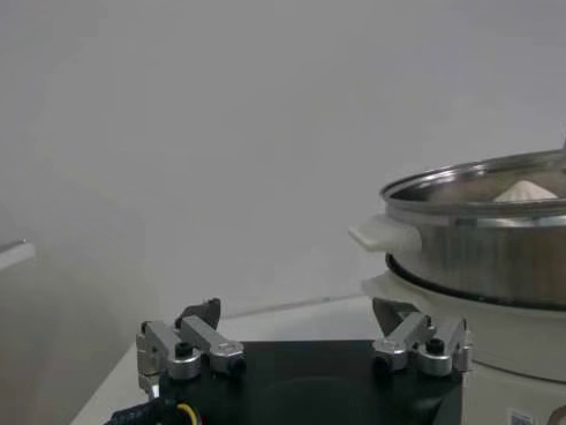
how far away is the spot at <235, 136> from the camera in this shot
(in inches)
25.6
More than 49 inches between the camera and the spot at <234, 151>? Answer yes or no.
no
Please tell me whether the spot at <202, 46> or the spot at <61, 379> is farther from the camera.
spot at <61, 379>
